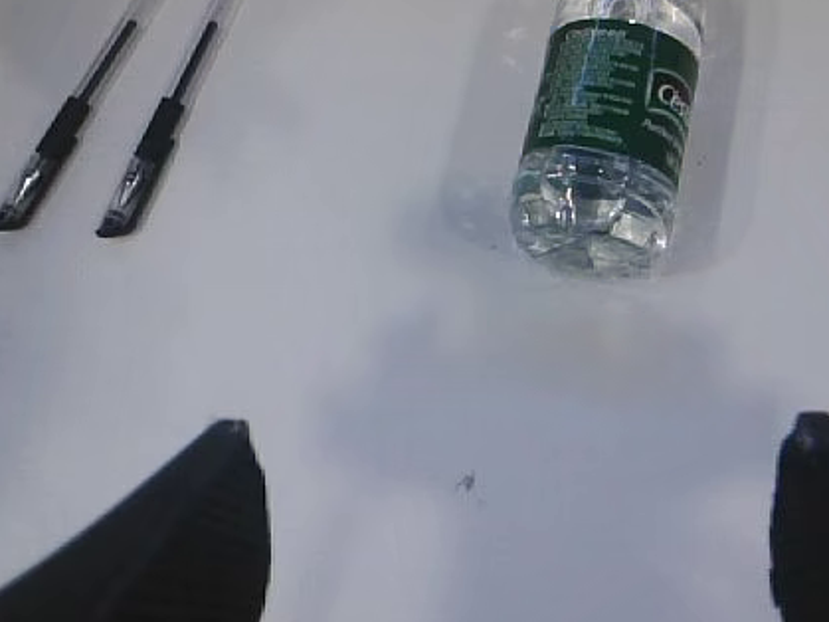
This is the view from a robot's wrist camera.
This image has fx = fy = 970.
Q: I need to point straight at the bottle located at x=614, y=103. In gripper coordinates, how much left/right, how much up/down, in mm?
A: Move the gripper 41 mm right and 25 mm down.
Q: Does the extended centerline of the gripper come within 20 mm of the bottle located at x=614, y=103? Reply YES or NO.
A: NO
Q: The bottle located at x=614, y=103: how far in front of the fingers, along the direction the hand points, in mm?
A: Around 234 mm forward.
